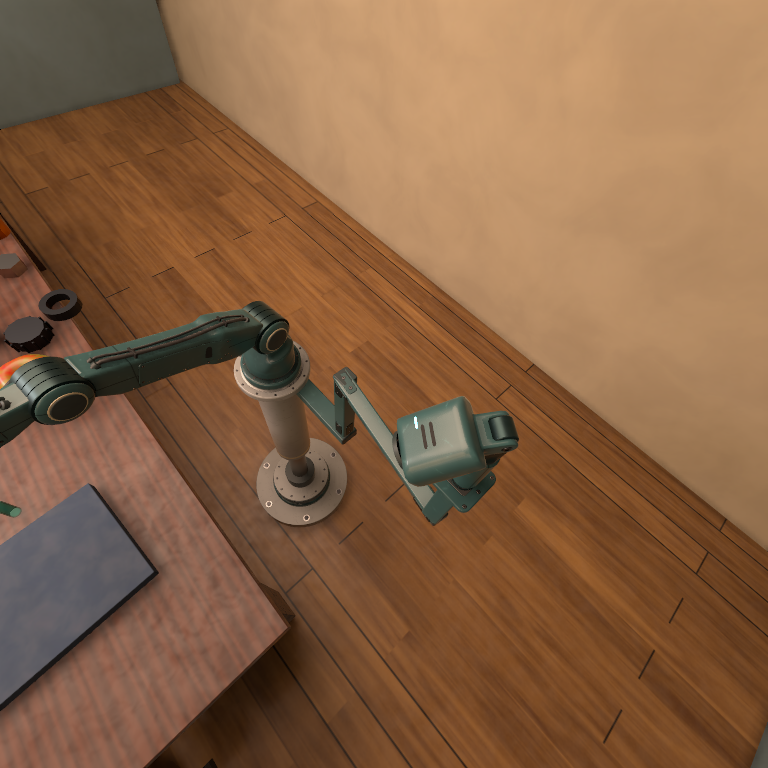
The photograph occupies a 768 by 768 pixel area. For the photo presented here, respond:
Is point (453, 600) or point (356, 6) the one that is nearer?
point (453, 600)

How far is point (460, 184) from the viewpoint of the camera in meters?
1.88

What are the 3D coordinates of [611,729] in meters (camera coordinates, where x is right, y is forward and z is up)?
(0.793, 1.391, -1.205)

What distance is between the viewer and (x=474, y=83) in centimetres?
156.7

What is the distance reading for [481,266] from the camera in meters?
2.07

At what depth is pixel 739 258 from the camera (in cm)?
125.8

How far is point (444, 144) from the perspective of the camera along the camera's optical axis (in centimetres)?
182.3

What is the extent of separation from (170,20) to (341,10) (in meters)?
2.06

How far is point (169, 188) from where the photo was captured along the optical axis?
2.65 m

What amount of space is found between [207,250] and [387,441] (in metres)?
2.22

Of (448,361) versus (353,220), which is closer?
(448,361)

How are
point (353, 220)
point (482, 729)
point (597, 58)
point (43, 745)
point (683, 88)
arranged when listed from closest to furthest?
point (43, 745) < point (683, 88) < point (597, 58) < point (482, 729) < point (353, 220)

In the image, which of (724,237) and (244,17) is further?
(244,17)

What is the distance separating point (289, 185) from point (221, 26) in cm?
101.0

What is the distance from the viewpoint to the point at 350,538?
1633 millimetres

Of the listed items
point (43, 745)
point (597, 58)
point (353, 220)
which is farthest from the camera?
point (353, 220)

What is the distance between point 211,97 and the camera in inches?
124.64

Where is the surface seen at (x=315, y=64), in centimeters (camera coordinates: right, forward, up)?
(-36.7, 213.7, 171.2)

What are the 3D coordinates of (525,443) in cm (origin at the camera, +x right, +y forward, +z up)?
(68.4, 192.9, -28.8)

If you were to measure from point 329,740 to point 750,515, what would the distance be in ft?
6.27

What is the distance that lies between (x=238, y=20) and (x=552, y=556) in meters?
3.39

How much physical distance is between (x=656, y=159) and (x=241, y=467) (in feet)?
6.24

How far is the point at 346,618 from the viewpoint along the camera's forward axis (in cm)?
148.8
